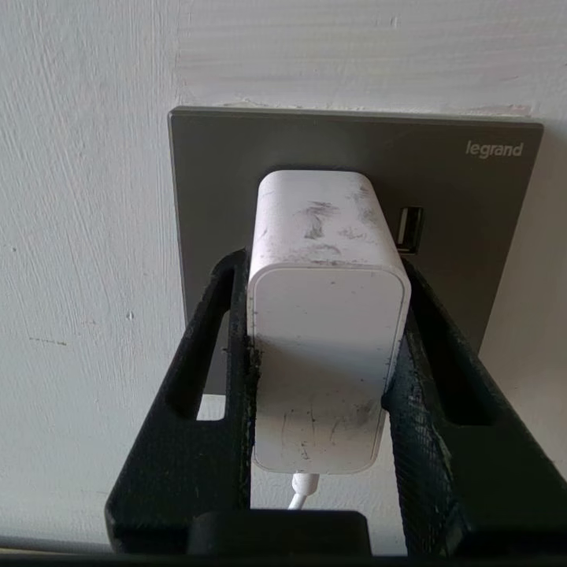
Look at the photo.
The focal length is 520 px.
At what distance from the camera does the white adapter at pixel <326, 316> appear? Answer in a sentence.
The camera is 9.6 centimeters from the white adapter at pixel <326, 316>.

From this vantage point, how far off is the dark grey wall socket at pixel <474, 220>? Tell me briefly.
Roughly 13.4 centimeters.

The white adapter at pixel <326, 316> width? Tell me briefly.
Just about 2.9 centimeters.

